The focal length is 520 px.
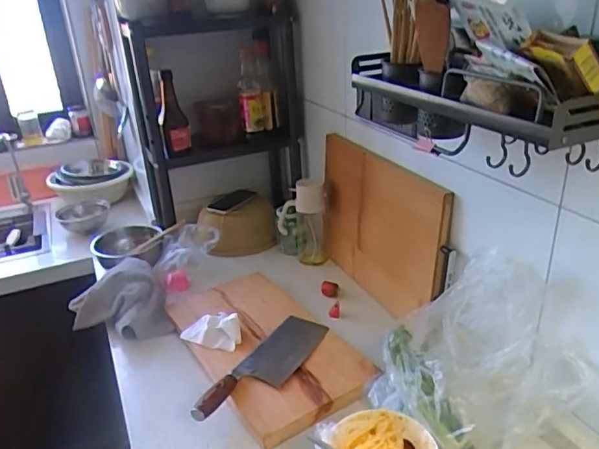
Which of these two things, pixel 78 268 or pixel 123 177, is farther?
pixel 123 177

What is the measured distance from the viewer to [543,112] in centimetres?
53.6

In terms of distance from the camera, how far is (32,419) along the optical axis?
1595 mm

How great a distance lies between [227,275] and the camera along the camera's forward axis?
1332 mm

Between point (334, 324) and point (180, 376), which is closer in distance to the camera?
point (180, 376)

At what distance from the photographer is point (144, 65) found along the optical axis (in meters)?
1.200

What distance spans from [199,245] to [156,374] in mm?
461

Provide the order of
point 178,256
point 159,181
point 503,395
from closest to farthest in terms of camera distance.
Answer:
point 503,395
point 178,256
point 159,181

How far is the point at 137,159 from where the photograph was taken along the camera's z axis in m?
1.698

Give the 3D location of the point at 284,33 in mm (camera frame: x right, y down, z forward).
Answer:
(-37, -474, 1297)

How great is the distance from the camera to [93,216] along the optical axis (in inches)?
61.16

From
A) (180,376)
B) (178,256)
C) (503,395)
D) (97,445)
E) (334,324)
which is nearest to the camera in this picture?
(503,395)

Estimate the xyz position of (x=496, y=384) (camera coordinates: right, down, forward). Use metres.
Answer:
(0.286, 0.232, 0.753)

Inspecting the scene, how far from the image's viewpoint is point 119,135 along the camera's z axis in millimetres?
1670

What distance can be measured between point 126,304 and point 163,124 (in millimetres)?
441

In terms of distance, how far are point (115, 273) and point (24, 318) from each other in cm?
41.5

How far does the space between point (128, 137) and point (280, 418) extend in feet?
3.590

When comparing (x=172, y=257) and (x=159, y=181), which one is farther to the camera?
(x=159, y=181)

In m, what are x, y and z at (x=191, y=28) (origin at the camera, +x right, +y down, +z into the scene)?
(-0.239, -0.433, 1.158)

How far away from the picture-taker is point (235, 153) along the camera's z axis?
1419mm

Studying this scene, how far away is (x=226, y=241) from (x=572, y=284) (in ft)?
3.057

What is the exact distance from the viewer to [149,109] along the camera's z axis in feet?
4.196

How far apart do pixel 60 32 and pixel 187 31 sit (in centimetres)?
100.0
